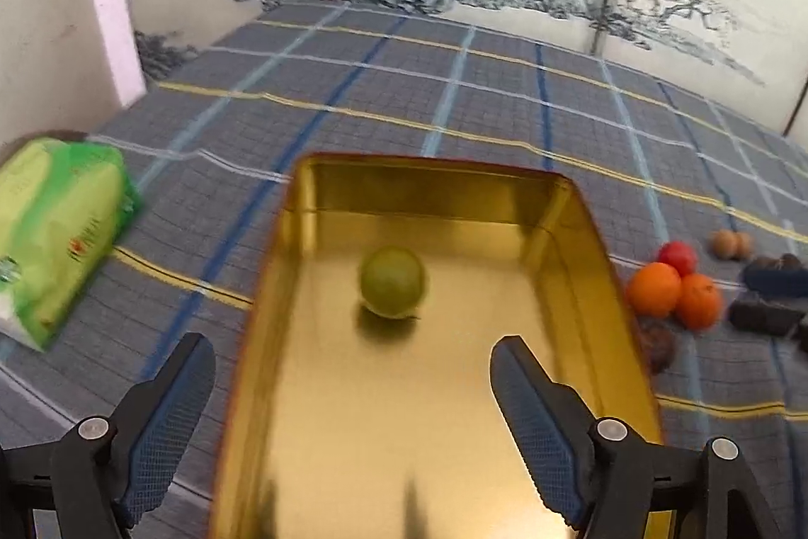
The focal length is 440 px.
Of the gold tin tray at (374, 489) and the orange at (653, 287), the more remote from the camera is the orange.
The green fruit at (394, 278) is roughly 3.5 centimetres across.
In camera coordinates, the green fruit at (394, 278) has a depth of 21.8 centimetres.
The camera is separated from the red fruit at (677, 256) by 24.0 centimetres.
The distance from the green fruit at (394, 278) to the gold tin tray at (374, 489) is 10.4 centimetres.
